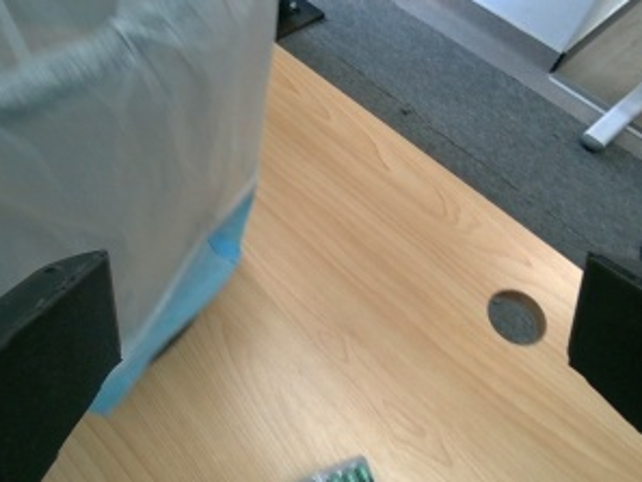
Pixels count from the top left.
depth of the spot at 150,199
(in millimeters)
roughly 158 mm
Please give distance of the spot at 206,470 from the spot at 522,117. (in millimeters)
roughly 1429 mm
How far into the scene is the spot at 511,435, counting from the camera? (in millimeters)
roughly 346 mm
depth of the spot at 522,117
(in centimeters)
roughly 144.7 cm
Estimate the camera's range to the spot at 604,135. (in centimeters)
roughly 138.4 cm
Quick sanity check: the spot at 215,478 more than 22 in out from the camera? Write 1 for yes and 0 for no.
0
